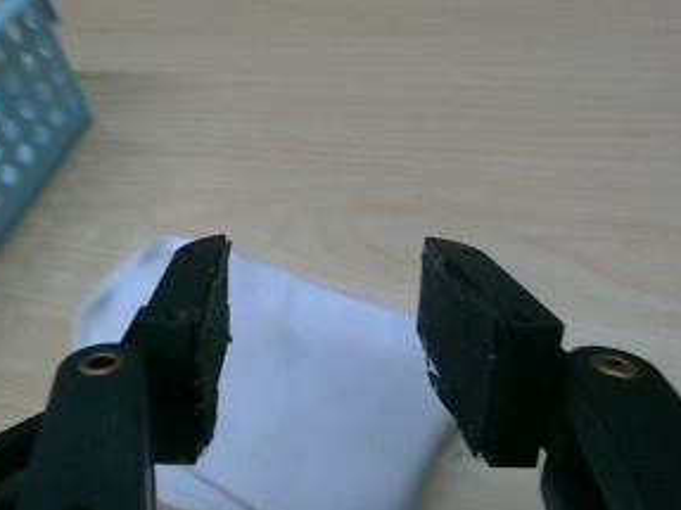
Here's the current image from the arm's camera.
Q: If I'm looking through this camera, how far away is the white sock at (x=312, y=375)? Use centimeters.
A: Estimated at 18.4 cm.
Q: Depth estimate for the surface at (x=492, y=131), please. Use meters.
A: Estimated at 0.258 m.
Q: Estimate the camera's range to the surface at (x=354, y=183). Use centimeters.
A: Somewhere near 24.2 cm.
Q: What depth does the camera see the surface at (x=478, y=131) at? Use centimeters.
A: 25.9 cm or so.
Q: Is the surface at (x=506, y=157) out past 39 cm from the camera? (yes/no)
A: No
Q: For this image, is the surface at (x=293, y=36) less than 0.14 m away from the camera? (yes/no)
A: No
